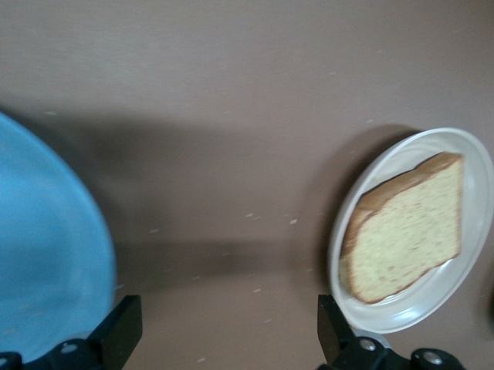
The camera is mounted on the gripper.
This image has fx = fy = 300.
**Question:** With axes x right, y up, z forward, give the vector in millimetres that goes from the camera to the brown crusted bread slice.
**Answer:** (134, -36, 258)

